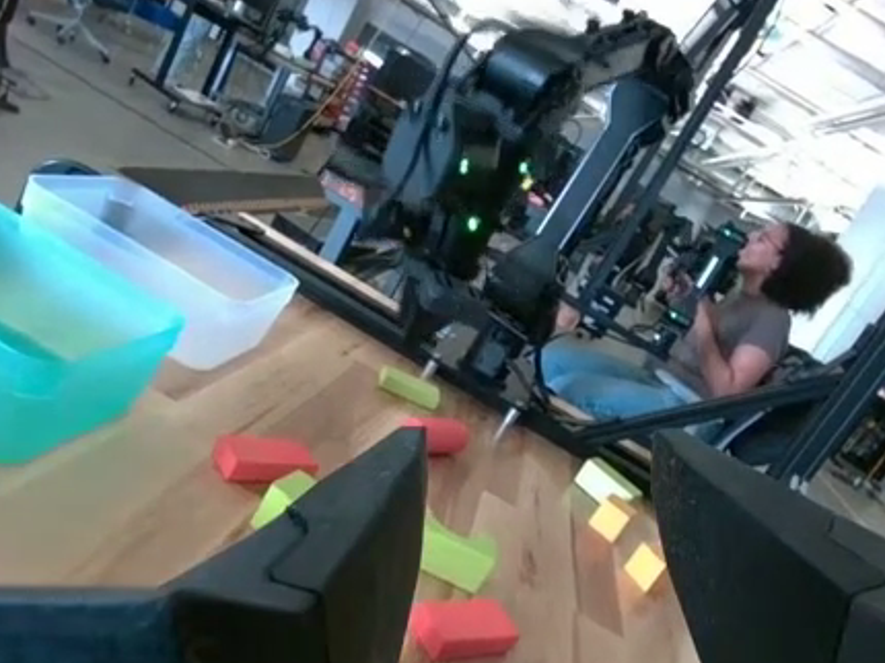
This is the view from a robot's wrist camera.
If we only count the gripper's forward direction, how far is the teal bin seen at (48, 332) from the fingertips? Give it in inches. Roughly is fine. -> 12 in
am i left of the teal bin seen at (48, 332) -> Nope
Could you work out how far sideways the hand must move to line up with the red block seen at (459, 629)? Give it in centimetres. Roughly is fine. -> Left 3 cm
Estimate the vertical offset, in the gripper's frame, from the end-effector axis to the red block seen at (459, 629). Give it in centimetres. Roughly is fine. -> Down 22 cm
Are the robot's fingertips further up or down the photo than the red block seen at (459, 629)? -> Up
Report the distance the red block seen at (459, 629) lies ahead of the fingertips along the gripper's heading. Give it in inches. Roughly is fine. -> 8 in
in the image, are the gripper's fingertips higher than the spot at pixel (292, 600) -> Yep
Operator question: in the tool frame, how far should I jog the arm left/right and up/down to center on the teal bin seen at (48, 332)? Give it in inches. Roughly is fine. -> Left 12 in, then down 3 in
